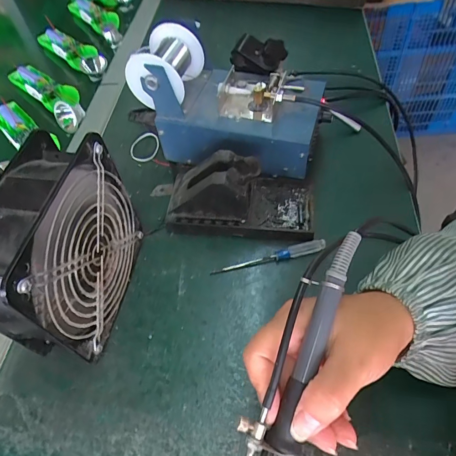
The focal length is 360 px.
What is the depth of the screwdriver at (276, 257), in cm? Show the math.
Edge pixels: (210, 273), (325, 244)
True span across the line of sight ≈ 12.1 cm
Span in the image = √((325 - 210)² + (273 - 244)²) = 119 px
Depth = focal length · true span / span in the image = 360 · 12.1 / 119 = 36.6 cm
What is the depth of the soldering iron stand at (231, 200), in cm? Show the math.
Edge pixels: (170, 195), (312, 206)
True span across the line of sight ≈ 15.4 cm
Span in the image = √((312 - 170)² + (206 - 195)²) = 142 px
Depth = focal length · true span / span in the image = 360 · 15.4 / 142 = 39.0 cm
